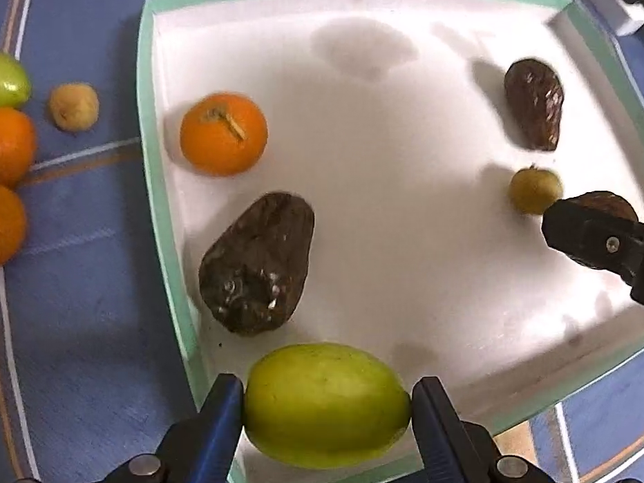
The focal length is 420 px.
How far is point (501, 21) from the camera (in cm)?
23.7
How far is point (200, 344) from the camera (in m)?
0.156
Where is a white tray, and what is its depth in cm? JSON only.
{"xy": [375, 74], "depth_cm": 20.3}
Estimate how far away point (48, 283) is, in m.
0.154
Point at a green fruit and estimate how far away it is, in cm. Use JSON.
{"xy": [321, 405], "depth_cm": 10.9}
